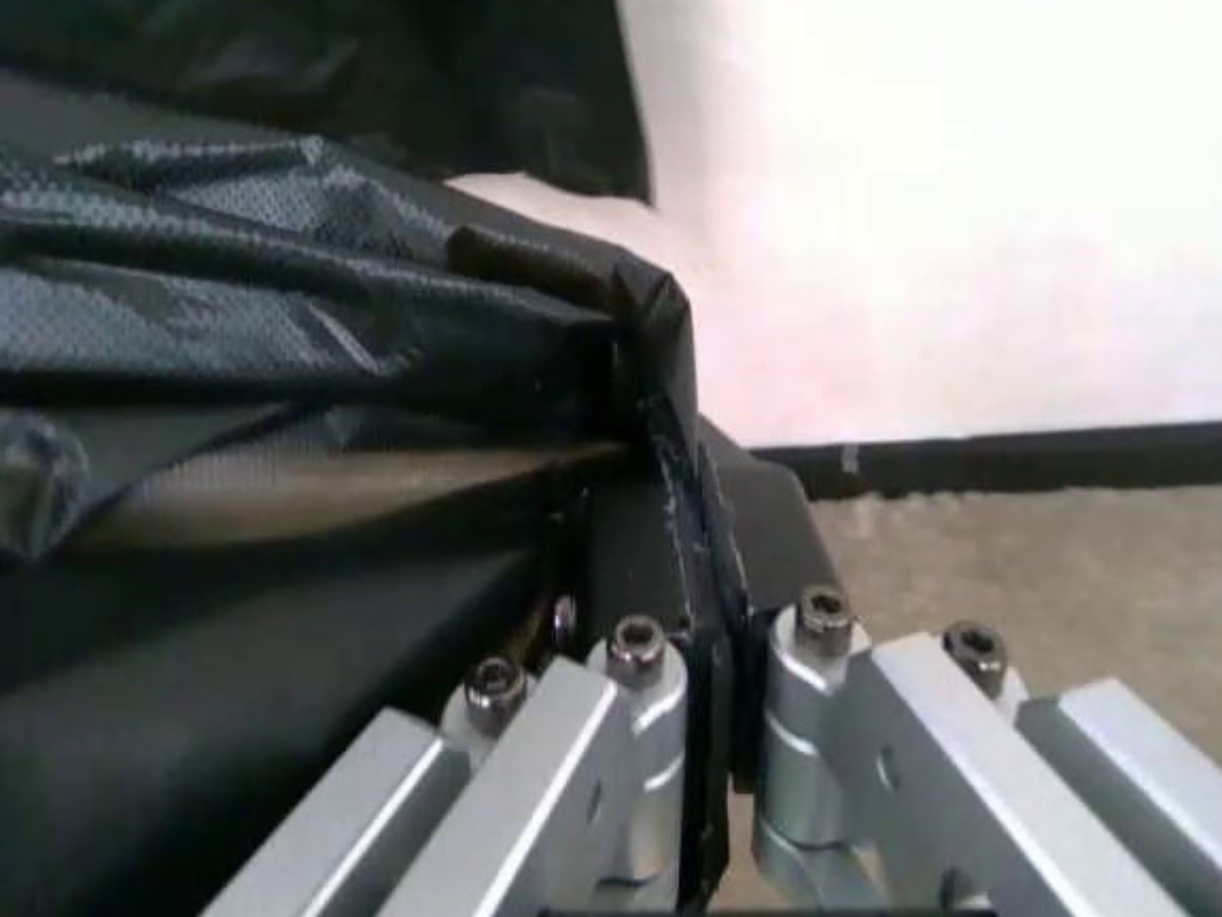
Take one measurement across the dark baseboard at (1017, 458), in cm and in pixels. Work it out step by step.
Real span ≈ 4.4 cm
Edge pixels: (1017, 434), (1019, 491)
Span in the image = √((1019 - 1017)² + (491 - 434)²) = 57 px
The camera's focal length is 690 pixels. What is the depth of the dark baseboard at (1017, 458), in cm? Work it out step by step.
Depth = focal length × real span / span in the image = 690 × 4.4 / 57 = 53.3 cm
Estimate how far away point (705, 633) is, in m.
0.096
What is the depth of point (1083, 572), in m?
0.506
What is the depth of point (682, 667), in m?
0.089
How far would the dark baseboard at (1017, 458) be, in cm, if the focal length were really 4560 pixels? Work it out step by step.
Depth = focal length × real span / span in the image = 4560 × 4.4 / 57 = 352.0 cm
